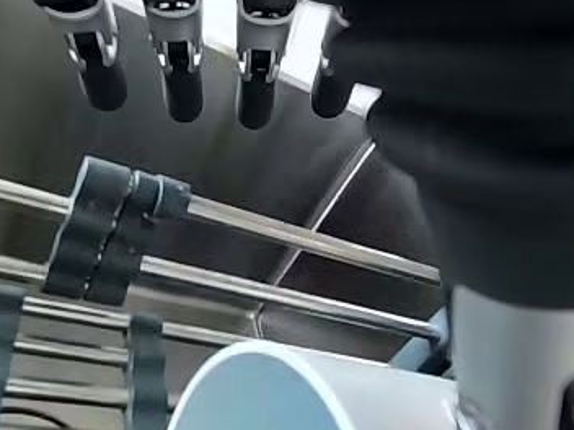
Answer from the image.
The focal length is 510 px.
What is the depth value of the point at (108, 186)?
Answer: about 16.5 centimeters
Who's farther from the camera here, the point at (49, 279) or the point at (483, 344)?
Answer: the point at (49, 279)
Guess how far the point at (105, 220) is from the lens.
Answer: about 17.1 centimeters
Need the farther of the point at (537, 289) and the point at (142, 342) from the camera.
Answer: the point at (142, 342)
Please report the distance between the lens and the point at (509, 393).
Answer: about 7.1 centimeters
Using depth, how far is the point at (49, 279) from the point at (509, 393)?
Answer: about 15.8 centimeters
